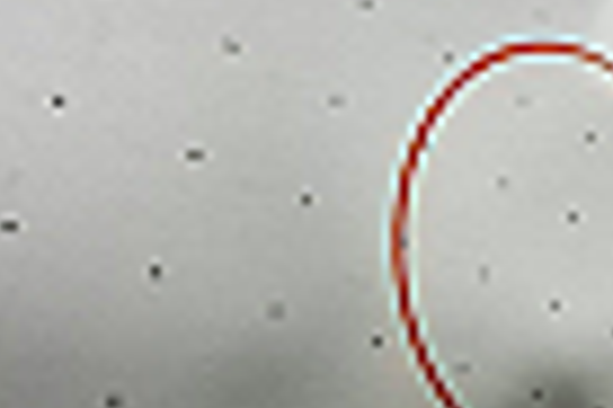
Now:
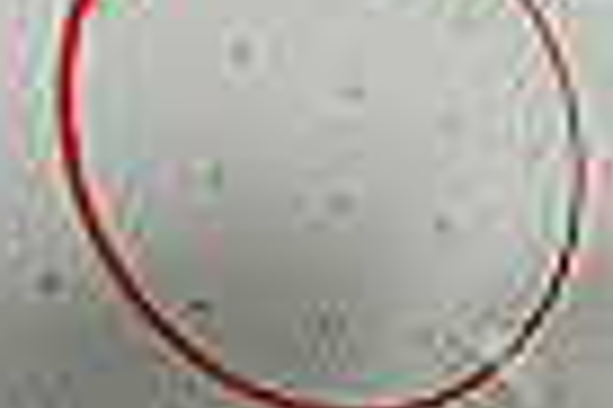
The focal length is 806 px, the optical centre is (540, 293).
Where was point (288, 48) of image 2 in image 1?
[534, 184]
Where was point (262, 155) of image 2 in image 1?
[509, 261]
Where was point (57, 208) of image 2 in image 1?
[385, 288]
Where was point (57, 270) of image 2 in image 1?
[383, 332]
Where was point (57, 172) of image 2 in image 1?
[386, 262]
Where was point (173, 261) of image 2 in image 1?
[447, 335]
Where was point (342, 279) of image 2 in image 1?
[548, 361]
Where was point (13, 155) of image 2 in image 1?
[365, 247]
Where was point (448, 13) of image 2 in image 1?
out of view
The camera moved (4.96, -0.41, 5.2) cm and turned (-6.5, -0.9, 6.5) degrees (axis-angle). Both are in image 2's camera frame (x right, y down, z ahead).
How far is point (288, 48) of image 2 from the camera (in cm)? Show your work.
In image 1: (534, 184)
Lens distortion: small
Corrected for the turn = (534, 184) rotated by (6.5, 0.9, -6.5) degrees = (529, 90)
Disparity in x = 529 - 288 = 241 px
Pixels from centre = 529 - 540 = -11 px
Depth = (focal length * move right - pixels from centre * move ahead) / disparity = (806 * 4.96 - (-11) * 5.2) / 241 = (3997.76 - (-57.2)) / 241 = 4054.96 / 241 = 16.8 cm
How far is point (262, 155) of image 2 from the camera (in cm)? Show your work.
In image 1: (509, 261)
Lens distortion: small
Corrected for the turn = (509, 261) rotated by (6.5, 0.9, -6.5) degrees = (513, 172)
Disparity in x = 513 - 262 = 251 px
Pixels from centre = 513 - 540 = -27 px
Depth = (focal length * move right - pixels from centre * move ahead) / disparity = (806 * 4.96 - (-27) * 5.2) / 251 = (3997.76 - (-140.4)) / 251 = 4138.16 / 251 = 16.5 cm
